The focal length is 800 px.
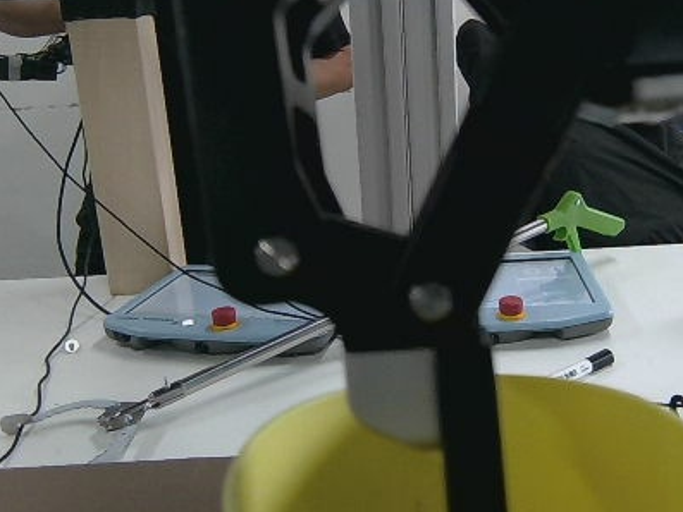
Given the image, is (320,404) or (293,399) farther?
(293,399)

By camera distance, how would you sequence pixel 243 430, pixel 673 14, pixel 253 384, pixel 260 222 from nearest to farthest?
pixel 673 14
pixel 260 222
pixel 243 430
pixel 253 384

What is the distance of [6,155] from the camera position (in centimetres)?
246.2

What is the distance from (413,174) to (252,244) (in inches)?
14.33

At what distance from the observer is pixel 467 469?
0.322ft

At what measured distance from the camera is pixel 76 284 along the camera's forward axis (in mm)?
1230

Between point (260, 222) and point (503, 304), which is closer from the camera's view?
point (260, 222)

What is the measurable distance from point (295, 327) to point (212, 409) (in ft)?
0.48

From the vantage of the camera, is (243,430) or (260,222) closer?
(260,222)

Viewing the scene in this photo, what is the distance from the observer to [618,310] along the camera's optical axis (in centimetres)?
101.2

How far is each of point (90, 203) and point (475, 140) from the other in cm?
138.7

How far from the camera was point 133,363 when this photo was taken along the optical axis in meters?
0.99

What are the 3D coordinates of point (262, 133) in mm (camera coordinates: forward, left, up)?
(127, 12, 19)

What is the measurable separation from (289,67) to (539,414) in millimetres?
82

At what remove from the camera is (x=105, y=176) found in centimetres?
115.9

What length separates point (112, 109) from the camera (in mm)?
1129

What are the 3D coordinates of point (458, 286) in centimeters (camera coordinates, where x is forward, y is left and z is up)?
(12.4, -1.8, -0.5)

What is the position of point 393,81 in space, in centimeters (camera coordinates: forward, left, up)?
(46.9, -3.0, 10.4)

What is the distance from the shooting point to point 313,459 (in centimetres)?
14.6

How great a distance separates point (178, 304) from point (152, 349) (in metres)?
0.07

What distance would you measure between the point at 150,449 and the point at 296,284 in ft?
2.35

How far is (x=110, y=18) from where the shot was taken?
108.8 cm

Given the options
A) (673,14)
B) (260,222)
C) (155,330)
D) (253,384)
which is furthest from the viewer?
(155,330)
